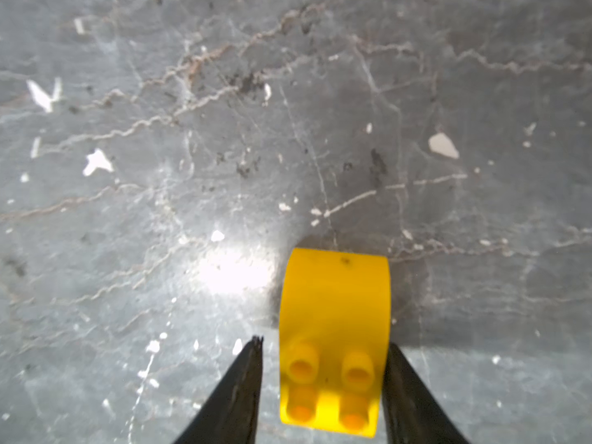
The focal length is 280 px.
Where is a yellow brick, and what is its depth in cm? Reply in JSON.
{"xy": [335, 316], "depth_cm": 7.9}
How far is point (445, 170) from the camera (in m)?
0.08
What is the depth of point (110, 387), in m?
0.13
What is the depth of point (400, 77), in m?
0.07
